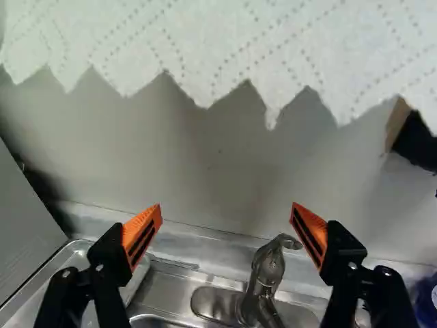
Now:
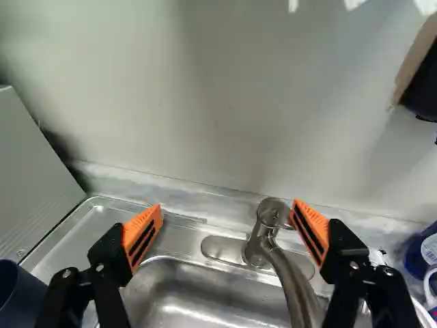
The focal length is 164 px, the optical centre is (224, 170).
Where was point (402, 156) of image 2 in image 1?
[401, 199]
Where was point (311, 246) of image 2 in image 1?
on the gripper
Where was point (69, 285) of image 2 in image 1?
on the gripper
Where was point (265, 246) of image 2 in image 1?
[264, 309]
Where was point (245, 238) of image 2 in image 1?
[241, 288]
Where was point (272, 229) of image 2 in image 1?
[270, 287]
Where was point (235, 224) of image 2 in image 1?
[230, 271]
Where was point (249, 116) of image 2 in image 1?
[241, 160]
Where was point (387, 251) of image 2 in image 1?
hidden
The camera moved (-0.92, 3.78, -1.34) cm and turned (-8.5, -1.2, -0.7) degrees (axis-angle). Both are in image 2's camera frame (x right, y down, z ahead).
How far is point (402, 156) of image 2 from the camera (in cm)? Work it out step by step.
In image 1: (401, 199)
Lens distortion: too large to triangulate
Depth ≈ 28.1 cm
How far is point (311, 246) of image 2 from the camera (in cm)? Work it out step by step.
In image 1: it moves with the camera, so can't triangulate
Depth ≈ 13.8 cm
